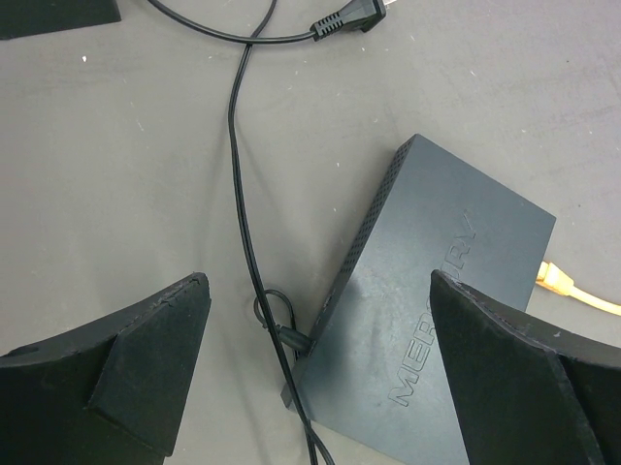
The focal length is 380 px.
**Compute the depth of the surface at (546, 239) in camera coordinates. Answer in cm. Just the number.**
22

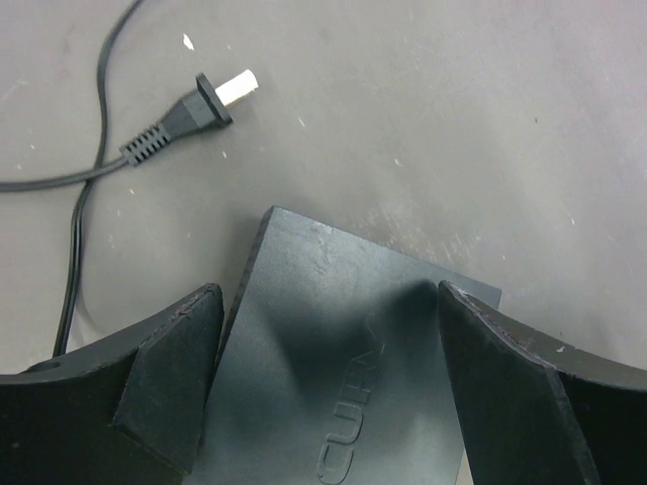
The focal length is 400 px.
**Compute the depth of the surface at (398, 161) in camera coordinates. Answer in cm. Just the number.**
18

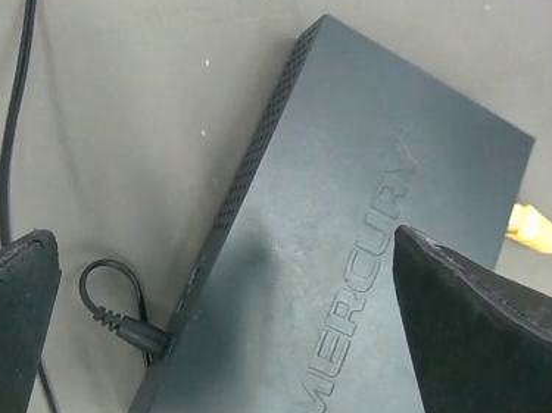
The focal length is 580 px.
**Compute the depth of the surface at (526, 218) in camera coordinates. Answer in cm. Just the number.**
24

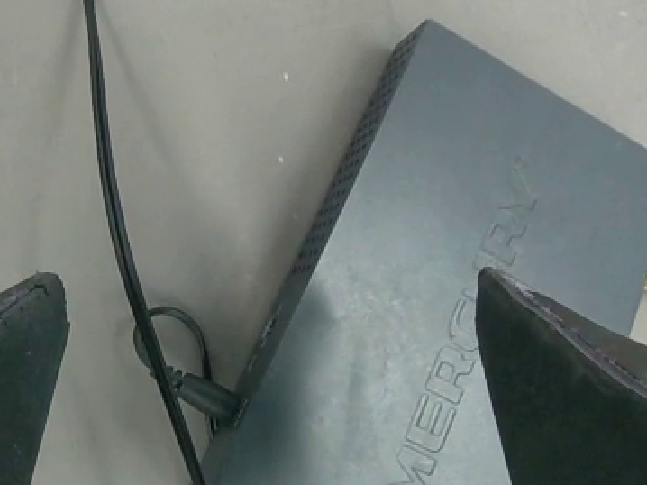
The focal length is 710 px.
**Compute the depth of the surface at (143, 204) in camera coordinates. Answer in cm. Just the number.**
21

